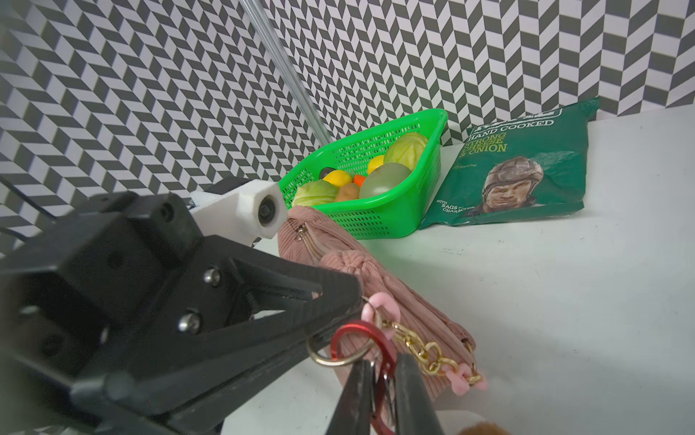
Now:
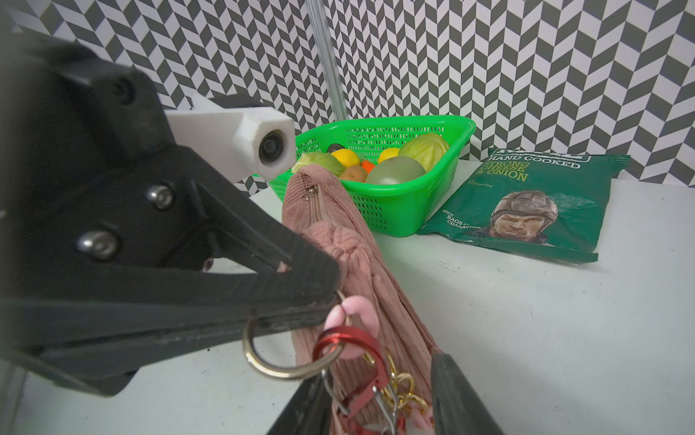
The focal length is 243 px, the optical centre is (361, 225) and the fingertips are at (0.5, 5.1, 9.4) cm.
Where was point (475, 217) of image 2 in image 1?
[467, 198]
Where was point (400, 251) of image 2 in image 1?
[407, 250]
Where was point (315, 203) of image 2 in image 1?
[309, 240]
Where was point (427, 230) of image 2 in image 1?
[426, 223]
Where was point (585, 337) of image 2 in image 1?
[589, 279]
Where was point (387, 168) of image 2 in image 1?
[376, 178]
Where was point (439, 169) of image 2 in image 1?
[422, 165]
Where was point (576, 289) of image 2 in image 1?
[573, 238]
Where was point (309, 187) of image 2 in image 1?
[298, 228]
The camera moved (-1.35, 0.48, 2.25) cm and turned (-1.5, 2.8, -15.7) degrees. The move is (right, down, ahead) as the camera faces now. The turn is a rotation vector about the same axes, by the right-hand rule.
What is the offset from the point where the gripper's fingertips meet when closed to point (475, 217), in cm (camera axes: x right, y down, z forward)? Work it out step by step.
In image 1: (467, 198)
Lens distortion: small
Without the rotation = (467, 198) rotated by (1.5, -2.8, 15.7) degrees = (458, 220)
Parallax in x = 458 − 475 = -17 px
Pixels from centre = 458 − 361 = 97 px
Depth = (focal length × move right − pixels from centre × move ahead) ÷ parallax = (243 × (-1.35) − 97 × 2.25) ÷ (-17) = (-328.05 − 218.25) ÷ (-17) = -546.3 ÷ (-17) = 32.1 cm
Right of the camera = (x − centre x) × depth ÷ focal length = (475 − 361) × 32.1 ÷ 243 = 15.1 cm
Down from the camera = (y − centre y) × depth ÷ focal length = (217 − 225) × 32.1 ÷ 243 = -1.1 cm
From the fingertips = (right, down, depth) − fingertips = (15.1, -1.1, 32.1) − (0.5, 5.1, 9.4) = (14.6, -6.2, 22.7) cm
Is that point where the fingertips would close? no
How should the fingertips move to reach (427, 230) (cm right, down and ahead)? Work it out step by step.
In image 1: (426, 223)
Lens distortion: small
Without the rotation = (426, 223) rotated by (1.5, -2.8, 15.7) degrees = (413, 233)
Parallax in x = 413 − 427 = -14 px
Pixels from centre = 413 − 361 = 52 px
Depth = (focal length × move right − pixels from centre × move ahead) ÷ parallax = (243 × (-1.35) − 52 × 2.25) ÷ (-14) = (-328.05 − 117) ÷ (-14) = -445.05 ÷ (-14) = 31.8 cm
Right of the camera ≈ 8.6 cm
Down from the camera ≈ 0.5 cm
From the fingertips = (right, down, depth) − fingertips = (8.6, 0.5, 31.8) − (0.5, 5.1, 9.4) = (8.1, -4.6, 22.4) cm
Is that point where the fingertips would close? no
